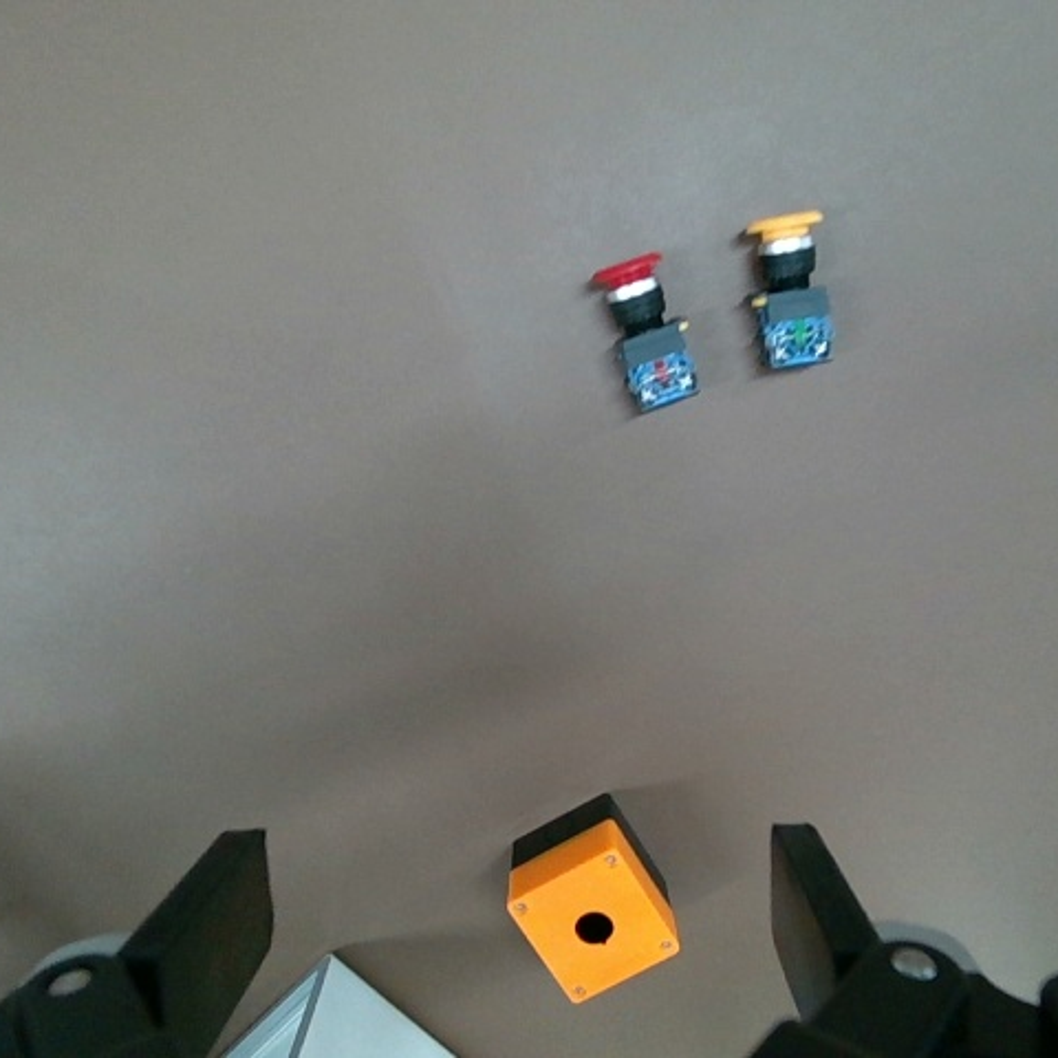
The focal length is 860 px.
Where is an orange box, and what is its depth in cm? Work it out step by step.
Position in the image: (587, 898)
Endpoints: (549, 825), (629, 977)
Apparent size = √((629 − 549)² + (977 − 825)²) = 172 px
True size ≈ 9.6 cm
Distance = focal length × true size ÷ apparent size = 860 × 9.6 ÷ 172 = 48.0 cm
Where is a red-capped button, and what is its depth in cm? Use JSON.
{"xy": [642, 265], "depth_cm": 43.6}
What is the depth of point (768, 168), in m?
0.453
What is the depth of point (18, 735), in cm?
51.5
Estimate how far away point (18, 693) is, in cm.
51.0
